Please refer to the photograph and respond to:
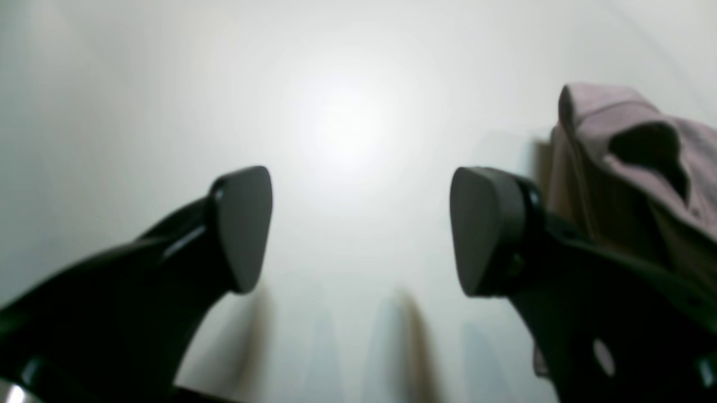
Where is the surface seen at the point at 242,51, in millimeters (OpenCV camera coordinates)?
(-82, -103, 203)

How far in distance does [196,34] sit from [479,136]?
20.2 centimetres

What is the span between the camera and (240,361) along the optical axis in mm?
150

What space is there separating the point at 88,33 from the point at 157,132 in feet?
0.304

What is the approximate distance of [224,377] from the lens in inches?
5.80

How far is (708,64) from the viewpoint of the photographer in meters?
0.244

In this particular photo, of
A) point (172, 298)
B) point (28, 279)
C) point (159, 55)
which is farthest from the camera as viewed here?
point (159, 55)

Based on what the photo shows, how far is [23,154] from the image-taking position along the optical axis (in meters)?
0.168

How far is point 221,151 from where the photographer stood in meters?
0.181

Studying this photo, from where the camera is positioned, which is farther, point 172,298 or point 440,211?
point 440,211

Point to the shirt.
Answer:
[627,168]

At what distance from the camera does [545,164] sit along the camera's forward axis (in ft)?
0.661

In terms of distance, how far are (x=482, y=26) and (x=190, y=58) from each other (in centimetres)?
21.0

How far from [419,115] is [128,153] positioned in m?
0.178

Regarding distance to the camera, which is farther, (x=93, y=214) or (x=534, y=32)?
(x=534, y=32)

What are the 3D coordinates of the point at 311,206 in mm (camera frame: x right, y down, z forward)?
(-31, 1, 177)

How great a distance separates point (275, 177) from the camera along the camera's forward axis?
0.180m

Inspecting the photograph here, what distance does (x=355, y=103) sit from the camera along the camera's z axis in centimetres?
20.1
